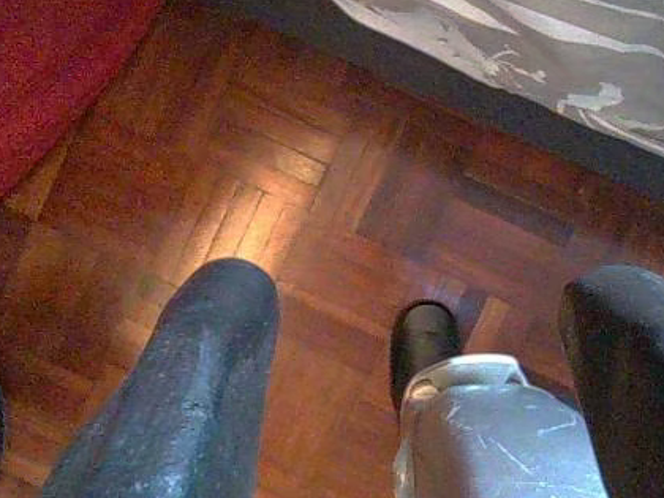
depth from camera for point (388, 209)
Give it in centimeters.
65.7
Please determine how far apart point (367, 370) and the parquet floor seen at (277, 196) are. Give it in centimeters.
20.3
What's the distance between point (388, 209) and point (179, 258) in centimeters?
22.3
From where this photo was taken, how far away is the parquet floor seen at (277, 196) in centimeters?
66.8
Where along the depth axis is point (302, 304), counting from the camera in centimeters?
66.7
Find the depth of point (386, 95). Give it in centimeters.
65.7
